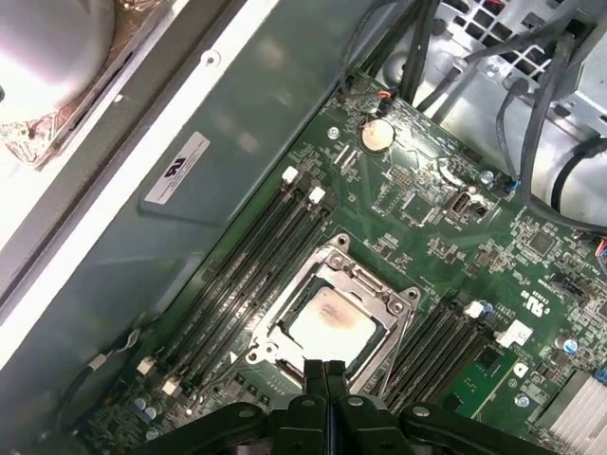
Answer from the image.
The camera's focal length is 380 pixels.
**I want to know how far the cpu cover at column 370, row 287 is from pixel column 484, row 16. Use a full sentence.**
distance from the cpu cover at column 370, row 287 to pixel column 484, row 16 is roughly 0.178 meters

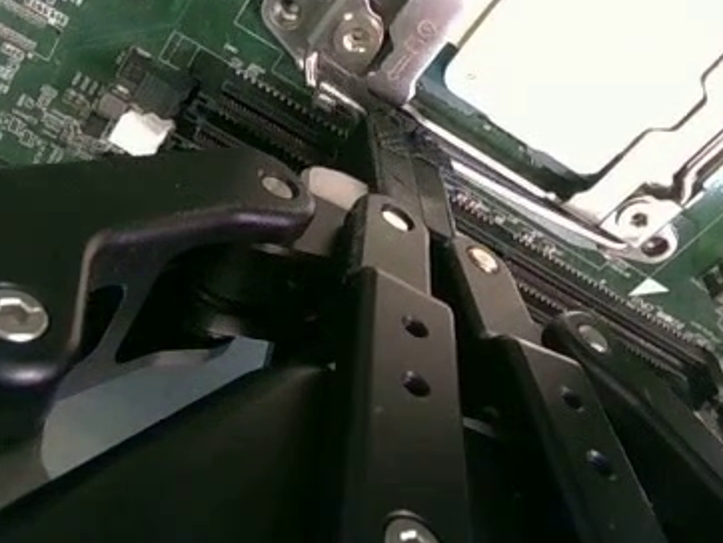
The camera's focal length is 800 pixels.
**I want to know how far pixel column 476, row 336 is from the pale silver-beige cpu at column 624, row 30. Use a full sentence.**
distance from pixel column 476, row 336 to the pale silver-beige cpu at column 624, row 30 is roughly 0.065 meters

